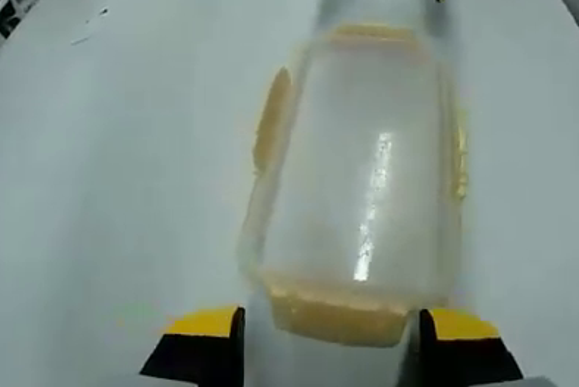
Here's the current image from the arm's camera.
<question>Compared to 2 inches, is the container at [350, 233] wider?
(A) No
(B) Yes</question>
<answer>B</answer>
